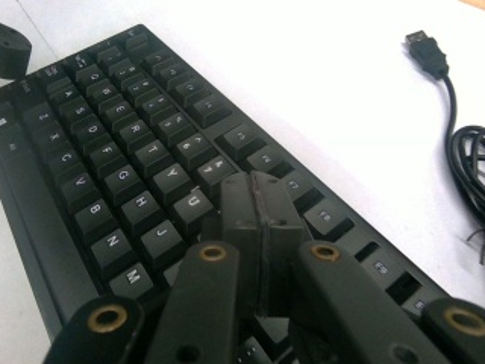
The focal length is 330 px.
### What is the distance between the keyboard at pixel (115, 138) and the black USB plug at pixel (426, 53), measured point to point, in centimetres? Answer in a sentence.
The keyboard at pixel (115, 138) and the black USB plug at pixel (426, 53) sit about 21.0 centimetres from each other.

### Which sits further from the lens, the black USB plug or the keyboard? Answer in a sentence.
In this photo, of the keyboard and the black USB plug, the more distant one is the black USB plug.

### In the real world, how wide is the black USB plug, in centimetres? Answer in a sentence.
The span of the black USB plug from edge to edge is 1.6 centimetres.

